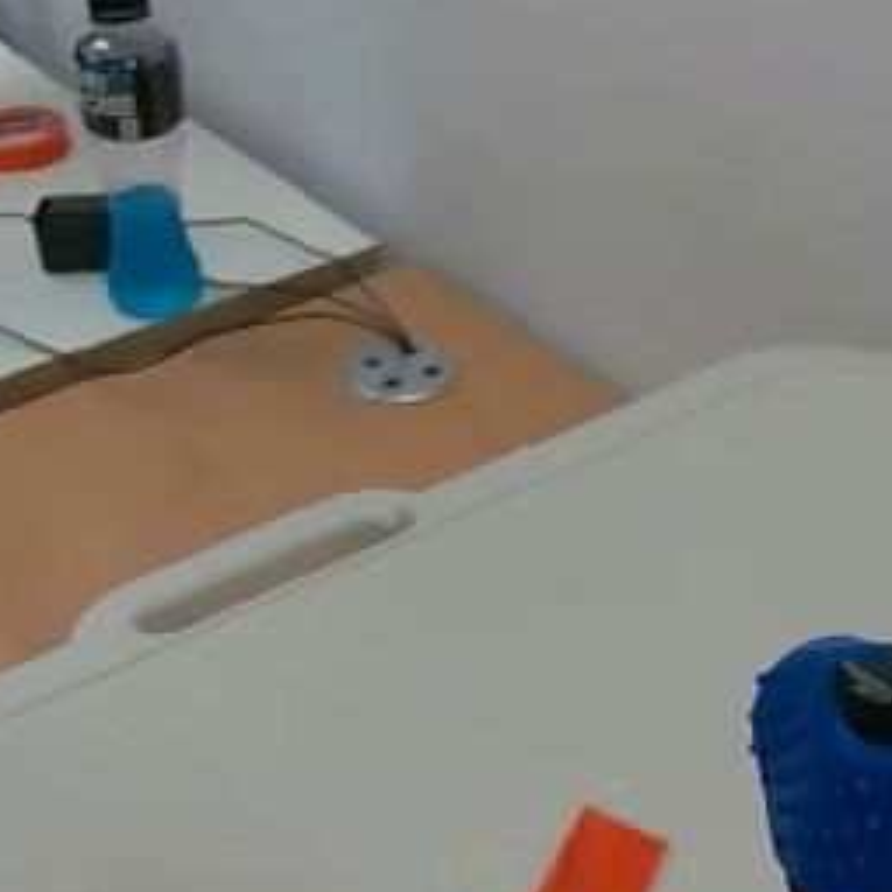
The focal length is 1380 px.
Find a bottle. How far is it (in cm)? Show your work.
Location: (131, 57)
Opposite edges: (95, 153), (185, 141)
Size in the image = √((185 - 95)² + (153 - 141)²) = 91 px
True size ≈ 6.1 cm
Distance from the camera = focal length × true size / size in the image = 1380 × 6.1 / 91 = 92.5 cm
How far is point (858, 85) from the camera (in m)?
0.644
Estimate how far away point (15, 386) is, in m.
0.922
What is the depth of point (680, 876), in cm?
37.1
